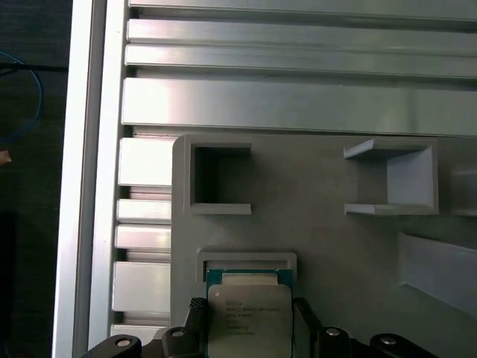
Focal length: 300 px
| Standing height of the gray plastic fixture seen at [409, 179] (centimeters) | 4.6 |
